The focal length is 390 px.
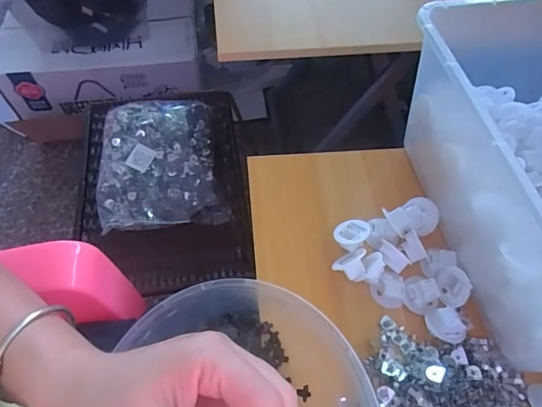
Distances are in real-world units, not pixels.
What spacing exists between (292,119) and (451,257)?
0.838 meters

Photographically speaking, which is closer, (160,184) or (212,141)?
(160,184)

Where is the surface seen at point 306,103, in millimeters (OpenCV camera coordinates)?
(104, -291, 1143)

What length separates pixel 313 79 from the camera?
1137 millimetres

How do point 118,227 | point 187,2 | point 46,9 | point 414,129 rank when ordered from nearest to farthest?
1. point 414,129
2. point 118,227
3. point 46,9
4. point 187,2

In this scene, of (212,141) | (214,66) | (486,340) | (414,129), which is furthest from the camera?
(214,66)

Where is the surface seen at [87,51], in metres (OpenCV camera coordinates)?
(-0.427, -0.355, 0.918)

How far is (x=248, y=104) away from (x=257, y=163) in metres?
0.779

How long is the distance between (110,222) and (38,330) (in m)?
0.320

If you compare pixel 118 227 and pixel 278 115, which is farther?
pixel 278 115

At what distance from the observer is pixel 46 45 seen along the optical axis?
93.1cm

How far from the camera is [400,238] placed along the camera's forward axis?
367 millimetres

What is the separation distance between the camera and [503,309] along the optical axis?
315 mm

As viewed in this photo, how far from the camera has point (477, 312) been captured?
1.133ft

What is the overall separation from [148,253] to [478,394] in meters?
0.433

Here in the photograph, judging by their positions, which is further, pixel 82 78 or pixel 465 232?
pixel 82 78

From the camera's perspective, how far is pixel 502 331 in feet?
1.040

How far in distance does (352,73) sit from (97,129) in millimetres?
716

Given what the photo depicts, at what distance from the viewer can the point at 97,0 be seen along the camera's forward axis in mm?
867

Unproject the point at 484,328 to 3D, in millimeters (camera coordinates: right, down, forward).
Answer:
(183, 107, 338)

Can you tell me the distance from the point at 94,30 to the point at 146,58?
0.153m

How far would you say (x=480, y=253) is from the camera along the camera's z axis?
0.328 meters

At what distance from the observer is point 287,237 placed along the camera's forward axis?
1.317 feet
